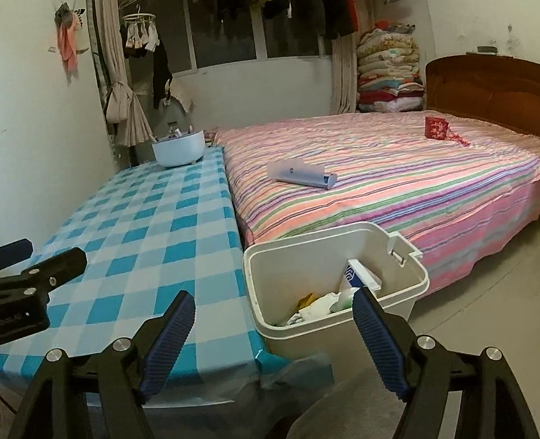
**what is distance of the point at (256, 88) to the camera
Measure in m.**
Its depth is about 2.67 m.

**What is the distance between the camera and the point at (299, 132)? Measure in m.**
Somewhere near 1.24 m.

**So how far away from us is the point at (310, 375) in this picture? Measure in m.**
Somewhere near 0.27 m.

